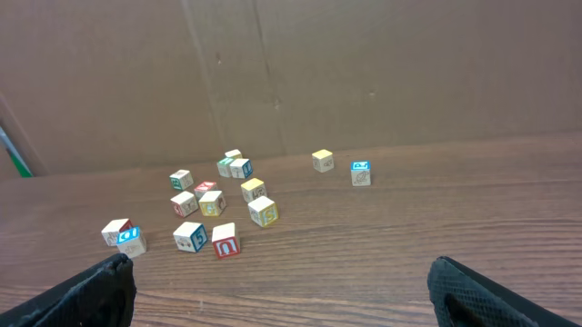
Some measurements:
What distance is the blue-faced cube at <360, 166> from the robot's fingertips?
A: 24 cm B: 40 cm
B: 40 cm
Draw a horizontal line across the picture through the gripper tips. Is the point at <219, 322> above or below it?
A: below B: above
A: below
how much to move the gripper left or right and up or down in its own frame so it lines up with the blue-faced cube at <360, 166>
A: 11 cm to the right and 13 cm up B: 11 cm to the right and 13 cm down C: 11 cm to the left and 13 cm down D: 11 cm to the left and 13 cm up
B: 11 cm to the right and 13 cm down
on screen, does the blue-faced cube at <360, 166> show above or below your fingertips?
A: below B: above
B: above
